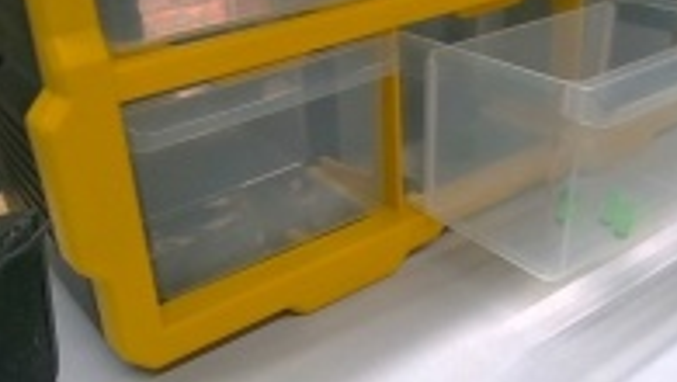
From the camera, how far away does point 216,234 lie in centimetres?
29.2

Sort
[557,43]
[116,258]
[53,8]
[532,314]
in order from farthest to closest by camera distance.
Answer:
[557,43], [532,314], [116,258], [53,8]

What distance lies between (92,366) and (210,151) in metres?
0.10

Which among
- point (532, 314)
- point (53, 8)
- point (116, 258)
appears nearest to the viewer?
point (53, 8)

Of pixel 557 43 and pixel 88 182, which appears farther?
pixel 557 43

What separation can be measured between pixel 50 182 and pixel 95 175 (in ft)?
0.05

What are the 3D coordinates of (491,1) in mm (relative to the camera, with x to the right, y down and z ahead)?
(67, -83, 333)

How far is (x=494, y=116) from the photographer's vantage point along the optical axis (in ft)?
0.91

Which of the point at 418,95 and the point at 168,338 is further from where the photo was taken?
the point at 418,95

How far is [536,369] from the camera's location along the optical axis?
0.28 metres

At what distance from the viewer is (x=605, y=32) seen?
1.178 feet

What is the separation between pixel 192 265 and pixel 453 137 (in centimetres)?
11.3

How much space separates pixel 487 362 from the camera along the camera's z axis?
284 mm

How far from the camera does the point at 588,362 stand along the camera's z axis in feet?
0.92

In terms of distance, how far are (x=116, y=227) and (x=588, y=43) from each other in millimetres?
232

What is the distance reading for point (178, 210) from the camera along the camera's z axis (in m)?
0.28

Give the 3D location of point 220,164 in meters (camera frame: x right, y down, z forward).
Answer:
(-0.044, -0.010, 0.282)

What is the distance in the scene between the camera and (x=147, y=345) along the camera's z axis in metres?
0.27

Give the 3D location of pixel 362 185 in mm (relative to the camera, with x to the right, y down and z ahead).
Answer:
(10, -2, 331)

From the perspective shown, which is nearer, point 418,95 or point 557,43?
point 418,95

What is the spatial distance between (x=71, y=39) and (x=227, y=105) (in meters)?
0.06

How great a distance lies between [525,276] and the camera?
0.33 m

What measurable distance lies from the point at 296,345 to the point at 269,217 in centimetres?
5.2
